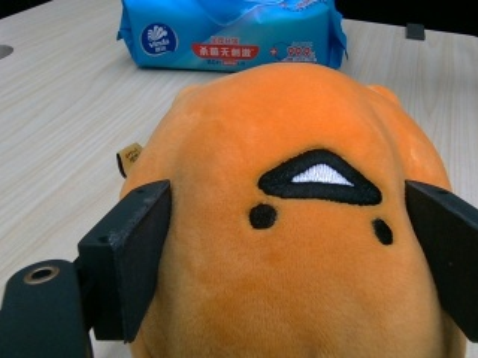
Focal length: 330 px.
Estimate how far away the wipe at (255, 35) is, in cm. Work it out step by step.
Physical size ≈ 20.6 cm
Opposite edges: (118, 35), (344, 35)
Size in the image = 344 - 118 = 226 px
Depth = focal length * physical size / size in the image = 330 * 20.6 / 226 = 30.1 cm
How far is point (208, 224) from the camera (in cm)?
7.7
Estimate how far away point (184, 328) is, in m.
0.072
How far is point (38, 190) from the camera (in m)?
0.206
